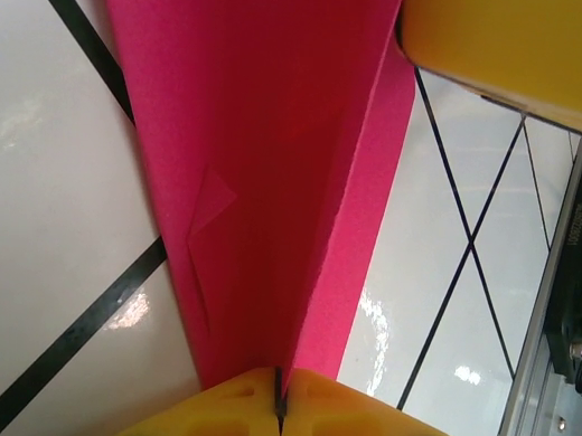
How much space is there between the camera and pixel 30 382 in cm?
6.3

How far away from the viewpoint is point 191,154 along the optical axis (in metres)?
0.080

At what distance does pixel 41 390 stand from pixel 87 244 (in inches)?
0.90

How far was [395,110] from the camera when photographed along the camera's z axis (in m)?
0.132

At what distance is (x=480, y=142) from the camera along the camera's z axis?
20.0 cm

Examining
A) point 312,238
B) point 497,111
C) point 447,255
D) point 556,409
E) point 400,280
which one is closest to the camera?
point 312,238

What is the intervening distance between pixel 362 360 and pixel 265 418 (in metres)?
0.065

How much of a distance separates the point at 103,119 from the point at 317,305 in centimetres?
6.4

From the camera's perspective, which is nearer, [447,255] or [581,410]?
[447,255]

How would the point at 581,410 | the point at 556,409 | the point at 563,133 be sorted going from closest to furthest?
the point at 556,409 → the point at 563,133 → the point at 581,410

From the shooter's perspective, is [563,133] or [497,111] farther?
[563,133]

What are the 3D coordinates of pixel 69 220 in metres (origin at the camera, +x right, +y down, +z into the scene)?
(-0.034, 0.000, 0.067)

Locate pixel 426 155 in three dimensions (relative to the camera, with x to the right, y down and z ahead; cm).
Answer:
(4.8, -2.2, 15.9)

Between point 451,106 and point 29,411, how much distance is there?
16.9cm

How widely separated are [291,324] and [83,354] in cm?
3.9

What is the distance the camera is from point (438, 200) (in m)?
0.167

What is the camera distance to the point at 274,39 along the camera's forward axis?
7.9 cm

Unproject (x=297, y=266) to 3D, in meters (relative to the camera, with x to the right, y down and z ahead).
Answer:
(0.001, 0.010, 0.088)

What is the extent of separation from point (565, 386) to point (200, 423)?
34.6 cm

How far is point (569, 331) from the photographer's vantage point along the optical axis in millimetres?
297

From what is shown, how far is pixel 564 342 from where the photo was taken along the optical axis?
290mm

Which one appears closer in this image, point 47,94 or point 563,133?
point 47,94

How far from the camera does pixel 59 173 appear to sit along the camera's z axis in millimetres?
66
